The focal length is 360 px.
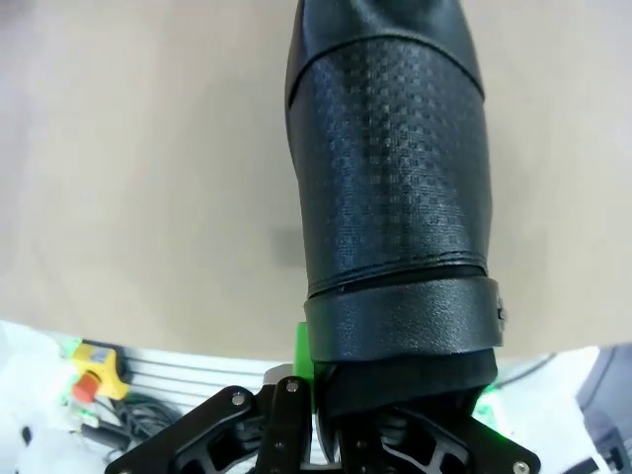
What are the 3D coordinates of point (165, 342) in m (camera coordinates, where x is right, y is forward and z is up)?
(-0.132, 0.293, -0.087)

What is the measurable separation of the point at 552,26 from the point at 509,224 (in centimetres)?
14.7

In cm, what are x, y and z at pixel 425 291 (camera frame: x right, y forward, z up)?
(2.6, 8.3, -1.1)

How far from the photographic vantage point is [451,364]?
3.20 inches

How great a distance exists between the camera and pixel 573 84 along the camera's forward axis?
0.185m

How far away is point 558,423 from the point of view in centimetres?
34.7

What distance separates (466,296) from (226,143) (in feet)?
0.602

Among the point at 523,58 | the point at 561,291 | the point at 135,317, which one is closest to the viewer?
the point at 523,58

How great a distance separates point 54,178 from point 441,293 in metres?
0.293

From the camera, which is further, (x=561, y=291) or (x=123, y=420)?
(x=123, y=420)

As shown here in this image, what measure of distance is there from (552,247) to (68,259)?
40.0cm

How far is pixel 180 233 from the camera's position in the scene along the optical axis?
0.248 meters

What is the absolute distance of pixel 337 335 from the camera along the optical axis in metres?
0.091

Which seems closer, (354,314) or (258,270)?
(354,314)

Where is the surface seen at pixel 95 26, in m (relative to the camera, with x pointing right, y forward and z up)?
(-0.155, 0.186, 0.154)

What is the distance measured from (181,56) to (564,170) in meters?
0.273

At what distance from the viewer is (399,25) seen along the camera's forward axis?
0.089 metres

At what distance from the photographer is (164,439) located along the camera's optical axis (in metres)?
0.080

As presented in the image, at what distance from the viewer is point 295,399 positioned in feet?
0.324

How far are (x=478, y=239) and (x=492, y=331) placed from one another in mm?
25

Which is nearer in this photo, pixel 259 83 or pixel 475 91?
pixel 475 91

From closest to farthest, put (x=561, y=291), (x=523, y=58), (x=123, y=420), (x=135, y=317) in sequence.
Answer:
(x=523, y=58)
(x=561, y=291)
(x=135, y=317)
(x=123, y=420)

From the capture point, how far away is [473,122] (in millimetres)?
95
